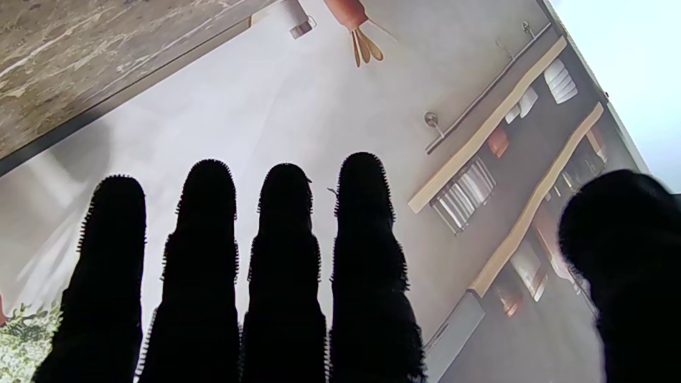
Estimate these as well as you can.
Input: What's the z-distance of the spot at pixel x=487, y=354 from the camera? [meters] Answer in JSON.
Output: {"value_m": 0.840}
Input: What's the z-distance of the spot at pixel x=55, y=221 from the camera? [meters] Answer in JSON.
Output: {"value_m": 0.464}
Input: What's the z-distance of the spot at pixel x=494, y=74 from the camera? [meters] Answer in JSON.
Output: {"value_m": 0.915}
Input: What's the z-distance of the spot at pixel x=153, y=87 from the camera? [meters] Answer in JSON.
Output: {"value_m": 0.545}
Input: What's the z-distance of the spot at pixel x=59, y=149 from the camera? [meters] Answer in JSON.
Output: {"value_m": 0.468}
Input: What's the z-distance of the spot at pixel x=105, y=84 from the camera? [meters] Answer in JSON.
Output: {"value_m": 0.385}
